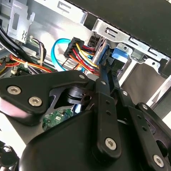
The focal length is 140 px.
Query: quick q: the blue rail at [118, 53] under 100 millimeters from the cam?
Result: No.
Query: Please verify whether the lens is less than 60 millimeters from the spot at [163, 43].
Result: No.
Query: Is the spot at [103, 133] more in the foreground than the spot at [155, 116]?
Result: Yes.
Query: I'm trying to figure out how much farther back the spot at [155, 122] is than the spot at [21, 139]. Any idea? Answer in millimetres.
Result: 36 millimeters.
